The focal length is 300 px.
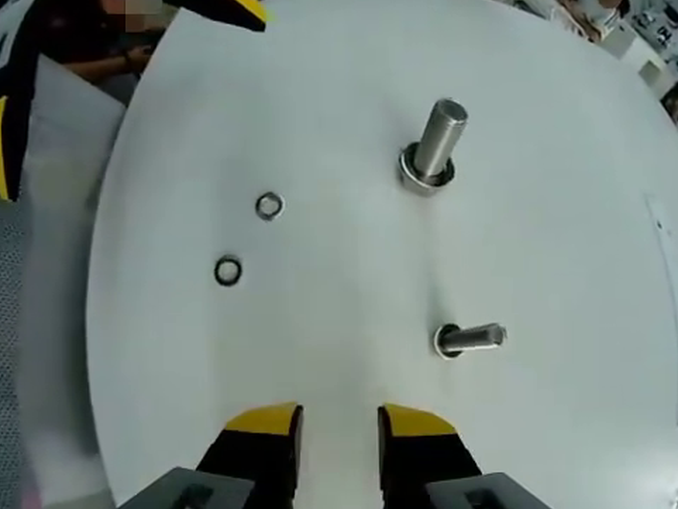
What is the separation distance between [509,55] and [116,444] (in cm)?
54.0

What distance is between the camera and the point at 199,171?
19.1 centimetres

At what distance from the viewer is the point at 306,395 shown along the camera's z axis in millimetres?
146

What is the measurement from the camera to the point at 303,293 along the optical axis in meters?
0.164

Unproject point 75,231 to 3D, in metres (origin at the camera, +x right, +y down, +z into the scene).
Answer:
(-0.210, -0.023, 0.170)

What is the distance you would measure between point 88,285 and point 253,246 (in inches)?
5.33

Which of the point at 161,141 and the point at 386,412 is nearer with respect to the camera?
the point at 386,412

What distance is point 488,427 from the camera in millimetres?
140

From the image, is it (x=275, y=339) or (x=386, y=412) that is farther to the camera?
(x=275, y=339)

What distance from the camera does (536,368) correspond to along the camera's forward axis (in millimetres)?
151

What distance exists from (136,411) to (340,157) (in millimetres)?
215

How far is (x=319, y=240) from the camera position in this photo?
0.175 meters

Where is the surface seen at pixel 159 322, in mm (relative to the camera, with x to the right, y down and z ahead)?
(-109, 40, 156)

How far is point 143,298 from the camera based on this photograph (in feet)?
0.526

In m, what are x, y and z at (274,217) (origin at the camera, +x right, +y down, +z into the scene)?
(-0.039, -0.023, 0.179)

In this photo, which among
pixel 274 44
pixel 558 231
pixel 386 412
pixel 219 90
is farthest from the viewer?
pixel 274 44

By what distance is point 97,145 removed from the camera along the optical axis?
195mm

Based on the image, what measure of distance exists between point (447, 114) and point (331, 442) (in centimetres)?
17.9

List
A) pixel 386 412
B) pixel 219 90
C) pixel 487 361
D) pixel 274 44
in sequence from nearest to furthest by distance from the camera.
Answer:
pixel 386 412 < pixel 487 361 < pixel 219 90 < pixel 274 44

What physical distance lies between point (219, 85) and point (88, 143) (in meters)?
0.133

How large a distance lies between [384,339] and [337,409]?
0.046 m

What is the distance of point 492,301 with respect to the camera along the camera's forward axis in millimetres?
165

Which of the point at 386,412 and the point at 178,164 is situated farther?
the point at 178,164
